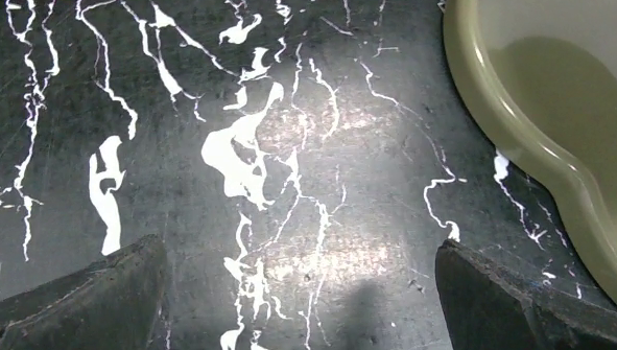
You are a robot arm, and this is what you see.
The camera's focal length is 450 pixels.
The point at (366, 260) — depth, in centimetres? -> ~18.8 cm
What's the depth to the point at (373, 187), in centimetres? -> ~19.9 cm
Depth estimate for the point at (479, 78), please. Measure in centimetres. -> ~20.8 cm
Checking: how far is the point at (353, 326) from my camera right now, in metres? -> ~0.179 m
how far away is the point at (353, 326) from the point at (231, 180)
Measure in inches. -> ~3.1 in
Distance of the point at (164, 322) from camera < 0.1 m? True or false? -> false
